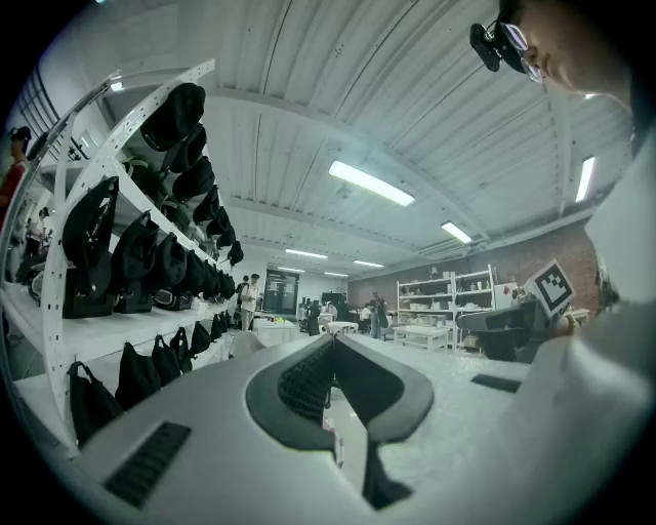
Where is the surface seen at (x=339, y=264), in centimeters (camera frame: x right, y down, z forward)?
(32.2, 17.0, 505.6)

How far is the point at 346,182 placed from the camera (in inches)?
72.32

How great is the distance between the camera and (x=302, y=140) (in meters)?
1.490

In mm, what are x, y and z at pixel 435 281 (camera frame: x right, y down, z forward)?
(2889, 624, 3765)

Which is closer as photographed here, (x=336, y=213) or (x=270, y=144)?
(x=270, y=144)

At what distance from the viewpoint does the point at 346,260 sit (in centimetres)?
483.1

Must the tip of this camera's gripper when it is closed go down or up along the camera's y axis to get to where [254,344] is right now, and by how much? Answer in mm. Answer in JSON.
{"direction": "down", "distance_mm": 890}

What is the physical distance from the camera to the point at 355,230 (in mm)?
3418

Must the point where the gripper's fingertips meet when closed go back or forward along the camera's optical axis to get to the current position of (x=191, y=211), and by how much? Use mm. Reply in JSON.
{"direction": "forward", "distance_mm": 731}

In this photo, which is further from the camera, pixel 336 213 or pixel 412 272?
pixel 412 272

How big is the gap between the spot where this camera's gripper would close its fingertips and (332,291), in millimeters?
5048

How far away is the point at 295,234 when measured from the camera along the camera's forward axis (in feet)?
12.799

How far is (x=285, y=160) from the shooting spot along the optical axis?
69.64 inches

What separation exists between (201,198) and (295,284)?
4322 millimetres

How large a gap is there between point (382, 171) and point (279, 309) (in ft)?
14.593

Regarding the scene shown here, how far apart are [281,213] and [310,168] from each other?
1.161 meters

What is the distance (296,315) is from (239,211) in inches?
133.87

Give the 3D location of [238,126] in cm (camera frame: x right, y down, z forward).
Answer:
(-100.1, -144.7, 123.4)

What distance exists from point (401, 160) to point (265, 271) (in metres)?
4.373

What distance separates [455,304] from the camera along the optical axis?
3160 mm

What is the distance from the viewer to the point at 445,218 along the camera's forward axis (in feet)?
8.815

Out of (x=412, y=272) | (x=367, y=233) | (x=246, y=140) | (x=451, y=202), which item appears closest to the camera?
(x=246, y=140)

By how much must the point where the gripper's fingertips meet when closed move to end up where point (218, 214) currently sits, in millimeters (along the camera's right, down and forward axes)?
(-793, -365, 827)

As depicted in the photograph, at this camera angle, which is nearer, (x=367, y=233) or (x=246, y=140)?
(x=246, y=140)

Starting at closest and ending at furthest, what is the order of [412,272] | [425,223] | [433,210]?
[433,210]
[425,223]
[412,272]

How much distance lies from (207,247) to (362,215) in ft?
8.563

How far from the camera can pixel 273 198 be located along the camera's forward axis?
256.7cm
